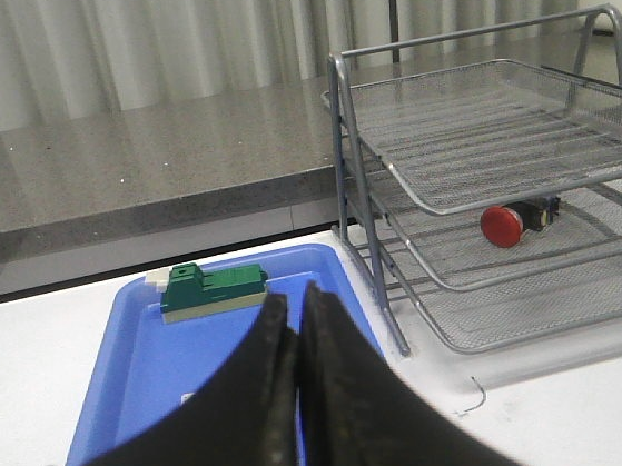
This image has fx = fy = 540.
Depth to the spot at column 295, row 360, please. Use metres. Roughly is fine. approximately 0.11 metres
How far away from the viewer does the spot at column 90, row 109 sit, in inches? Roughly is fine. approximately 48 inches
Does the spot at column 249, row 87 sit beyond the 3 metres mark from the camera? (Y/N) N
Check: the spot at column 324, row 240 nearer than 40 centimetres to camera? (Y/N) N
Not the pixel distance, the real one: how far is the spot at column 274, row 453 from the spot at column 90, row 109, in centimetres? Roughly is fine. approximately 129 centimetres
